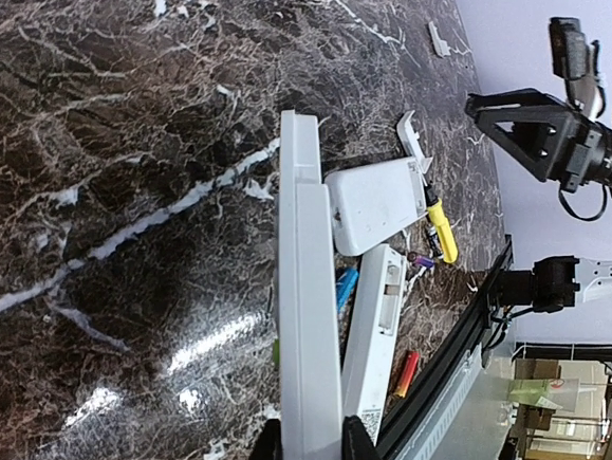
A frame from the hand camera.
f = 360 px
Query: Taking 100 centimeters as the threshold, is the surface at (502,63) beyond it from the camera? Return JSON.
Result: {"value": false}
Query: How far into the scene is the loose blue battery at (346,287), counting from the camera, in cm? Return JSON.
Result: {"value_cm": 22.5}
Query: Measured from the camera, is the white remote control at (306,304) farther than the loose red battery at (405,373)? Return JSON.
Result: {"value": false}
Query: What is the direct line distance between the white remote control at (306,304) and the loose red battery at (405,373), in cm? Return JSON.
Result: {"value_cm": 24.0}
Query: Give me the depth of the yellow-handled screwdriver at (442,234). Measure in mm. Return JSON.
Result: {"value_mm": 348}
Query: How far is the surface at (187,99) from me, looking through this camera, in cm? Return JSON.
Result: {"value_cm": 15.7}
